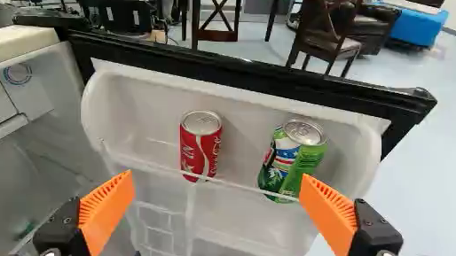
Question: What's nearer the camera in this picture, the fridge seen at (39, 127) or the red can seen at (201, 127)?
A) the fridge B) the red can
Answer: B

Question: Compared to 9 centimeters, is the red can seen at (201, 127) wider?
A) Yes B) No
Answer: B

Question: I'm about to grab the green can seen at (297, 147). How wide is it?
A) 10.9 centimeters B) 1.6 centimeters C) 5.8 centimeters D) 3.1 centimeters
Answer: C

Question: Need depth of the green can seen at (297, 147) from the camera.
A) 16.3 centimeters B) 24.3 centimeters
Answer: B

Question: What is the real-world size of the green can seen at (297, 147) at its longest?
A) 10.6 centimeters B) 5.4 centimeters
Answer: A

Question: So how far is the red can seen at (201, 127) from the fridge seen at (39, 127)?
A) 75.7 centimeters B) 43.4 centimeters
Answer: B

